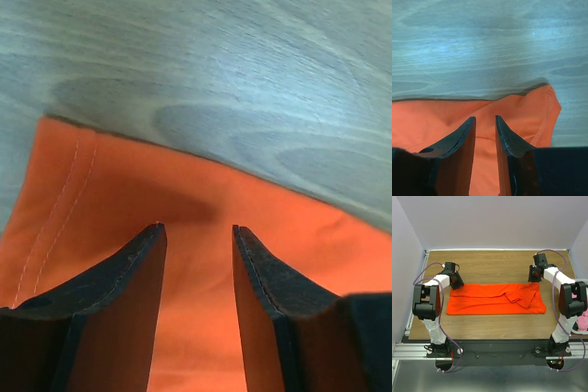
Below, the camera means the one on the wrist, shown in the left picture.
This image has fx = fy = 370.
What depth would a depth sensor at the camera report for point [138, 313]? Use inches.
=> 4.1in
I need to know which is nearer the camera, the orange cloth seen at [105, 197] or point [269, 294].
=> point [269, 294]
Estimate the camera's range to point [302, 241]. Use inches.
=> 6.9in
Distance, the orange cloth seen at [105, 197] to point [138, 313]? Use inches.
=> 2.1in
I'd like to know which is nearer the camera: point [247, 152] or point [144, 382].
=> point [144, 382]
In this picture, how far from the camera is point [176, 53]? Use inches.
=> 5.2in
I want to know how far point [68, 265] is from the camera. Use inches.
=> 5.8in
